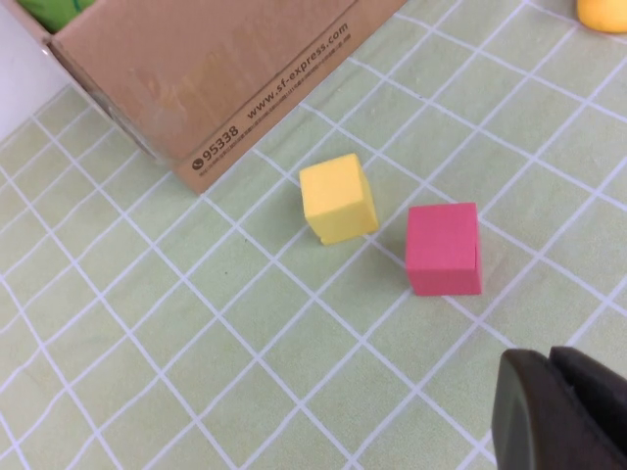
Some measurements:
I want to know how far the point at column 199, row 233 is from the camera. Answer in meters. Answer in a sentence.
From the viewpoint of this photo, the point at column 199, row 233 is 0.396 m away.
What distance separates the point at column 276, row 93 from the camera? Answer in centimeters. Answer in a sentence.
The estimated depth of the point at column 276, row 93 from the camera is 40.0 cm.
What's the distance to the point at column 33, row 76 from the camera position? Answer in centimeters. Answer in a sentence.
In camera coordinates, the point at column 33, row 76 has a depth of 50.2 cm.
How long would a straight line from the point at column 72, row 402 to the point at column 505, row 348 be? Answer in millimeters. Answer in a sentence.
Measured in 3D, the distance from the point at column 72, row 402 to the point at column 505, row 348 is 256 mm.
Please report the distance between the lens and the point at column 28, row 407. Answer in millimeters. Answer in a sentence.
Along the camera's viewing axis, the point at column 28, row 407 is 373 mm out.
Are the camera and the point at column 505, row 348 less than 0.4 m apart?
yes
